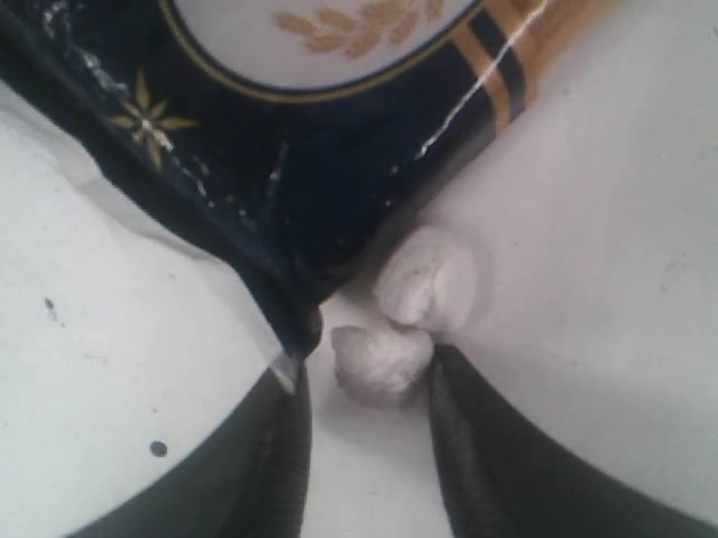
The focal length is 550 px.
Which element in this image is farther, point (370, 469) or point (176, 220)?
point (370, 469)

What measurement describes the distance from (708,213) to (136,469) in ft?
0.464

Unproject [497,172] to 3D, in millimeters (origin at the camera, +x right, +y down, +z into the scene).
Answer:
(30, -16, 118)

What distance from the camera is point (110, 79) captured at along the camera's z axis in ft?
0.301

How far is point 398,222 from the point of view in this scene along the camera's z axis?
0.343 feet

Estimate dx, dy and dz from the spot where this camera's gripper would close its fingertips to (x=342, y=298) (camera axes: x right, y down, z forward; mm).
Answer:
(-5, -22, 4)

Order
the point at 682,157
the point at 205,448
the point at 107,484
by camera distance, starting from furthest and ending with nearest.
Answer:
1. the point at 107,484
2. the point at 682,157
3. the point at 205,448

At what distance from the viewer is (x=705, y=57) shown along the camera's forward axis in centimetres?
11.1

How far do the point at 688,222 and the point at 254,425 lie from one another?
0.095 metres

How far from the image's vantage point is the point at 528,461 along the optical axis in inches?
2.93

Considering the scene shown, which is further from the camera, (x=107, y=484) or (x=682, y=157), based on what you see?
(x=107, y=484)

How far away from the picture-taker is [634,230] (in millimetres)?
117

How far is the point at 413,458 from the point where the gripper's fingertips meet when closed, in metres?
0.021

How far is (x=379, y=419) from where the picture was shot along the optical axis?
12.8 cm

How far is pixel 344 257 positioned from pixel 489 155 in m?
0.040

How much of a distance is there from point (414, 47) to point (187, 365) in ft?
0.287

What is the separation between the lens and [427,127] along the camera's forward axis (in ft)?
0.314

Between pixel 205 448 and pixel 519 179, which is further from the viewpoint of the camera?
pixel 519 179

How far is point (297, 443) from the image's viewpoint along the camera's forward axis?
0.101 metres

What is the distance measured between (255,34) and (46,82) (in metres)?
0.037

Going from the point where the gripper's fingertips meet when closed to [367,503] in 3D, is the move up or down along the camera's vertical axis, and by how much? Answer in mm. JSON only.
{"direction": "down", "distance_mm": 27}

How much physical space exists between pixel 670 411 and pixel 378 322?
66 mm

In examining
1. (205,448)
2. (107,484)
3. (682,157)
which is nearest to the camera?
(205,448)

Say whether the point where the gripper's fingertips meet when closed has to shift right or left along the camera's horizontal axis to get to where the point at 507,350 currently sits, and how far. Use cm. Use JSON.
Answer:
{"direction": "right", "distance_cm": 3.2}

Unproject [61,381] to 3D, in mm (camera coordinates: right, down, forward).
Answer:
(-71, 33, 134)

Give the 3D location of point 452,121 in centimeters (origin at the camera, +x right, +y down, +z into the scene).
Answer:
(1.6, -2.1, 9.6)

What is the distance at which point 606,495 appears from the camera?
6.5 centimetres
